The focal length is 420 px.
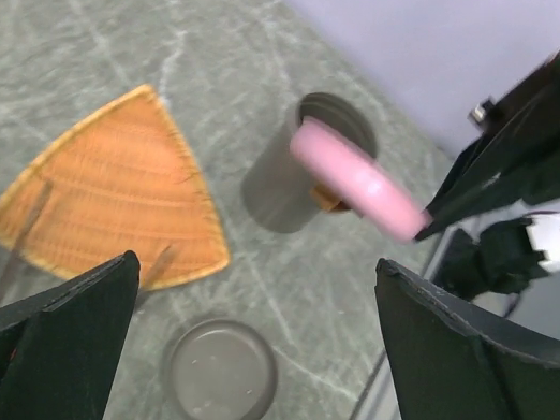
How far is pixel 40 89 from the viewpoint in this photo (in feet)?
1.602

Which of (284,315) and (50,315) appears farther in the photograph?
(284,315)

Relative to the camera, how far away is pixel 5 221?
1.232 feet

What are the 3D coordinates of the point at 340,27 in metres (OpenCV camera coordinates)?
(0.117, -0.351, 0.812)

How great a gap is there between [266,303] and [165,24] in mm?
439

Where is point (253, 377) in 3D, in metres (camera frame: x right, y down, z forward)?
(-0.028, 0.180, 0.448)

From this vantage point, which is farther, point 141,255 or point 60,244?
point 141,255

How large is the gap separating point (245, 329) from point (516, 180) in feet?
1.059

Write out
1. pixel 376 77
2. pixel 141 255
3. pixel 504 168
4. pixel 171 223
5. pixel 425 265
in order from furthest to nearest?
pixel 376 77 > pixel 425 265 > pixel 171 223 > pixel 141 255 > pixel 504 168

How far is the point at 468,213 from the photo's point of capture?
0.857 feet

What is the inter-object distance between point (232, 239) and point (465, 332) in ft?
1.447

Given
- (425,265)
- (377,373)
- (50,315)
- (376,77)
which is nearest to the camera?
(50,315)

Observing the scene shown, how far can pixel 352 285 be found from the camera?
0.562 m

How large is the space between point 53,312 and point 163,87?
527mm

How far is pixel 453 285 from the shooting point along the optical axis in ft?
2.012

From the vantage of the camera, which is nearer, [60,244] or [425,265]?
[60,244]

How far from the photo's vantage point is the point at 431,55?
754 millimetres

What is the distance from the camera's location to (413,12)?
2.388 feet

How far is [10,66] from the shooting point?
1.594 feet

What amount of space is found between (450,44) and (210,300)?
59.4 cm

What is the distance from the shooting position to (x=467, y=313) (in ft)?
0.306

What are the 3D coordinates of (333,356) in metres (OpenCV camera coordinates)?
(0.064, 0.175, 0.502)

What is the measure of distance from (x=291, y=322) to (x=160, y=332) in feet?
0.504
